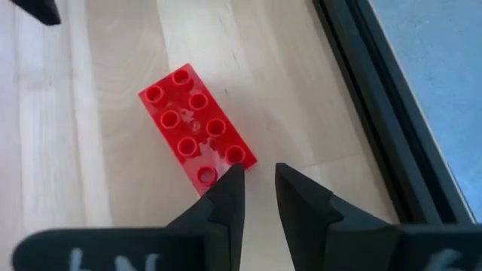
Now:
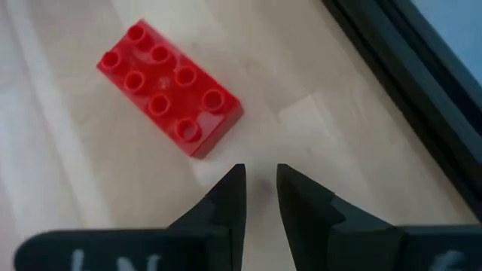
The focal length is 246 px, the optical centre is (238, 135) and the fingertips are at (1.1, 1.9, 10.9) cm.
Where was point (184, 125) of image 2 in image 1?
[204, 169]
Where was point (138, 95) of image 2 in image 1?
[170, 132]
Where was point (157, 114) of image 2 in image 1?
[183, 154]
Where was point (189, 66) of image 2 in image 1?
[220, 119]
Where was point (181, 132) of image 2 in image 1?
[200, 175]
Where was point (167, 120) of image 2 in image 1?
[190, 162]
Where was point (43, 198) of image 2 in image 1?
[54, 198]
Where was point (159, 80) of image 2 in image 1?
[191, 125]
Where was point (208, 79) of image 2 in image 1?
[234, 135]
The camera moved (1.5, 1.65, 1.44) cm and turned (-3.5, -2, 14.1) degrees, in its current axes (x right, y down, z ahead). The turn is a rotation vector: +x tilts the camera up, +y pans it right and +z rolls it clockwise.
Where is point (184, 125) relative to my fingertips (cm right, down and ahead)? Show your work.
Same point in image 1: (204, 169)
Lens distortion: small
Corrected for the turn = (204, 169) rotated by (3.5, 2, -14.1) degrees = (220, 160)
Shift in x = 220 - 184 = 36 px
Pixels from centre = 220 - 238 = -18 px
Depth = (focal length * move right - pixels from centre * move ahead) / shift = (246 * 1.5 - (-18) * 1.44) / 36 = (369 - (-25.92)) / 36 = 394.92 / 36 = 11.0 cm
Right of the camera = (x - centre x) * depth / focal length = (184 - 238) * 11.0 / 246 = -2.4 cm
Down from the camera = (y - centre y) * depth / focal length = (125 - 135) * 11.0 / 246 = -0.4 cm
Offset = (right, down, depth) - fingertips = (-2.4, -0.4, 11.0) - (1.1, 1.9, 10.9) = (-3.5, -2.3, 0.1) cm
Is that point where the fingertips would close? no
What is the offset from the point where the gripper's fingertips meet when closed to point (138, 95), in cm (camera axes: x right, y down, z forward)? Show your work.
Same point in image 1: (170, 132)
Lens distortion: small
Corrected for the turn = (170, 132) rotated by (3.5, 2, -14.1) degrees = (179, 133)
Shift in x = 179 - 138 = 41 px
Pixels from centre = 179 - 238 = -59 px
Depth = (focal length * move right - pixels from centre * move ahead) / shift = (246 * 1.5 - (-59) * 1.44) / 41 = (369 - (-84.96)) / 41 = 453.96 / 41 = 11.1 cm
Right of the camera = (x - centre x) * depth / focal length = (138 - 238) * 11.1 / 246 = -4.5 cm
Down from the camera = (y - centre y) * depth / focal length = (95 - 135) * 11.1 / 246 = -1.8 cm
Offset = (right, down, depth) - fingertips = (-4.5, -1.8, 11.1) - (1.1, 1.9, 10.9) = (-5.6, -3.7, 0.2) cm
Is that point where the fingertips would close? no
